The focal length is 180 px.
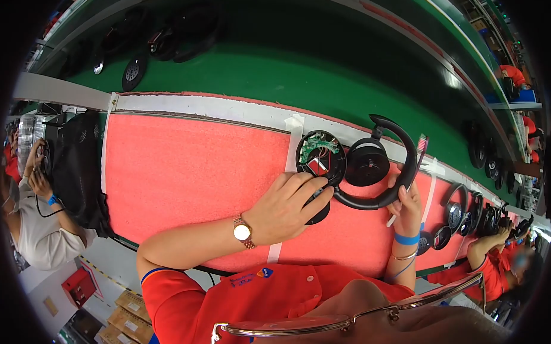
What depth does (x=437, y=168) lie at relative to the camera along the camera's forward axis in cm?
32.3

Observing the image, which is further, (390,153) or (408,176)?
(390,153)

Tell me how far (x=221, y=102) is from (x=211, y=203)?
170 mm

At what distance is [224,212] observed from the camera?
294 millimetres

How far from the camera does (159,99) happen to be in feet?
0.89

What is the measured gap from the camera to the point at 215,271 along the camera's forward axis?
0.31 m

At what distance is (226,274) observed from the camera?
12.33 inches

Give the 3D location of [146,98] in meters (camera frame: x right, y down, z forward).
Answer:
(-0.254, -0.146, 0.270)

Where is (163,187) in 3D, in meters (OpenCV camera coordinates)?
(-0.199, 0.026, 0.281)

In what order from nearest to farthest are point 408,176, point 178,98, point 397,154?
point 408,176 < point 178,98 < point 397,154

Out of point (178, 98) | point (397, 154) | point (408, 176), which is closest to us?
point (408, 176)

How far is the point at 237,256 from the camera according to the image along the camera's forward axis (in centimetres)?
30.5

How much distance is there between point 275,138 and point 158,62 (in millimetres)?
280

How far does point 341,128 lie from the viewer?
29.8 cm

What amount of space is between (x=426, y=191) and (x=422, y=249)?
15.4 centimetres

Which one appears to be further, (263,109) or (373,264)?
(373,264)

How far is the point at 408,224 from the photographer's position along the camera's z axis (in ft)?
0.84

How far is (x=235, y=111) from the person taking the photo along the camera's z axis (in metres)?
0.28

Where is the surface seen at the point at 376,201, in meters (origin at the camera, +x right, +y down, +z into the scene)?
(0.178, 0.051, 0.284)

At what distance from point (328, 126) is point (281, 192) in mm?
142

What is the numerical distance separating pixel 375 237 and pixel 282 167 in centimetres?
24.6

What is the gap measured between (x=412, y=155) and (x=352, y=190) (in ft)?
0.41
